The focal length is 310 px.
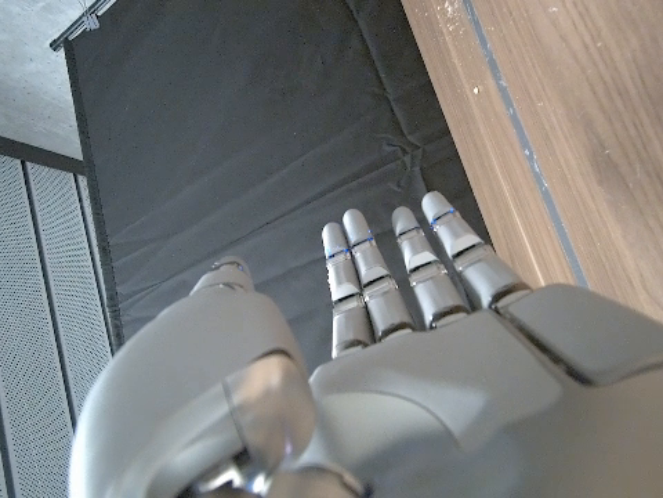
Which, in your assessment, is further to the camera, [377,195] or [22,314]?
[22,314]

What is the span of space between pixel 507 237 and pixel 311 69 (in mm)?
493

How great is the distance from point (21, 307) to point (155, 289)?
0.910 m

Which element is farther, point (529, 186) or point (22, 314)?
point (22, 314)

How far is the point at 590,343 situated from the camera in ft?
0.184

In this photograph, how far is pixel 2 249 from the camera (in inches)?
48.65

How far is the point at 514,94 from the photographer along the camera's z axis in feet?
0.832

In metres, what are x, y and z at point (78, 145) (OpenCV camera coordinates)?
(-1.179, -0.439, 1.512)

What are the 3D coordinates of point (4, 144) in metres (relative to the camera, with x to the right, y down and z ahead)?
(-1.350, -0.395, 1.359)

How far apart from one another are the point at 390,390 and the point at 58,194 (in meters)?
1.906

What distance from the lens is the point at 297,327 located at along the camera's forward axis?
0.599 m

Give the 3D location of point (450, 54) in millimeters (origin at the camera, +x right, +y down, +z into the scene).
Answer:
(153, -226, 389)

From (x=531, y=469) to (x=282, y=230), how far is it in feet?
1.975

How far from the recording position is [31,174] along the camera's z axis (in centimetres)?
140.8

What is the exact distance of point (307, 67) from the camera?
2.142 ft

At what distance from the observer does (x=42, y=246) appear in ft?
4.417

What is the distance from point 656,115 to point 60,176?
1.981m

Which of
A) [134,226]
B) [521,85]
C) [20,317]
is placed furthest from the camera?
[20,317]

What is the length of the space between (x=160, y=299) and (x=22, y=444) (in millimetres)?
895

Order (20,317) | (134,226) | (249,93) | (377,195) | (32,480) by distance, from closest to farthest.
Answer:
(377,195) < (249,93) < (134,226) < (32,480) < (20,317)

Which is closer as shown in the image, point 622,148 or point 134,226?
point 622,148

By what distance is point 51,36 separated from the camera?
3.399 ft

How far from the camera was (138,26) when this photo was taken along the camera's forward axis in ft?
2.774
